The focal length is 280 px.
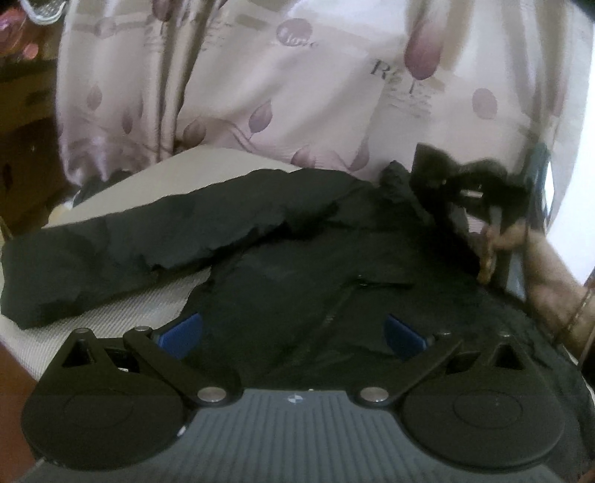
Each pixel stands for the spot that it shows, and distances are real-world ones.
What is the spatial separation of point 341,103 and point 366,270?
0.436m

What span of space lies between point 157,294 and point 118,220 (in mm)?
119

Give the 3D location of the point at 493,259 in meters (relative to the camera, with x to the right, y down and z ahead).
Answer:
(0.240, 0.011, 0.275)

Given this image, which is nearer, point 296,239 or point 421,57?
point 296,239

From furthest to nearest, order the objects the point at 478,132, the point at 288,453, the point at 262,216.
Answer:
the point at 478,132 → the point at 262,216 → the point at 288,453

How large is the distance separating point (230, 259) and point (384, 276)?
17.9 cm

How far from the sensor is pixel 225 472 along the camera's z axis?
0.121 ft

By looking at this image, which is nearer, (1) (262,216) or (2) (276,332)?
(2) (276,332)

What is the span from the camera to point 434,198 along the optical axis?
393 mm

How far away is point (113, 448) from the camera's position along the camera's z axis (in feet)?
0.115

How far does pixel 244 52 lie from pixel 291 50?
0.106 m

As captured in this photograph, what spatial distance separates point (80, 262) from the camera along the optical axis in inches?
7.63

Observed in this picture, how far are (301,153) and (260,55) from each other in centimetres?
26.7

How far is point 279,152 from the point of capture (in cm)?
65.6

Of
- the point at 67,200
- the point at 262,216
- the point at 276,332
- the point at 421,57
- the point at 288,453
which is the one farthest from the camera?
the point at 67,200

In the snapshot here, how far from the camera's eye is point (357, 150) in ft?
2.033

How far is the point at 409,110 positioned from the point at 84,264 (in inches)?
24.58

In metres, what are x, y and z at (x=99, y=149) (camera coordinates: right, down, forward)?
(-0.653, -0.336, 0.695)

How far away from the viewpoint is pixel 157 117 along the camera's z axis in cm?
56.5

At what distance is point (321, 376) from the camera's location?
0.195 meters

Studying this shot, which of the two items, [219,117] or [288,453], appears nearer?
[288,453]

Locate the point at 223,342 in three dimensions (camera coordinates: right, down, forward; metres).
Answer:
(-0.056, 0.071, 0.199)

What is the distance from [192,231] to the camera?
0.261 m
